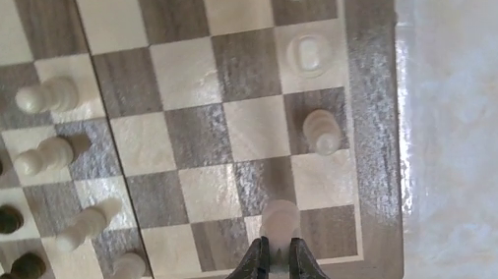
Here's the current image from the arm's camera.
If I'm looking through this camera, how far away is the pale tan pawn near (53, 153), in inches? Just the number.
7.4
Any idea how far the board near (185, 127) is from the pale tan pawn near (53, 153), in inches? Just the number.
2.6
Camera-to-board near (185, 127) range, in inches? Just the number.
7.6
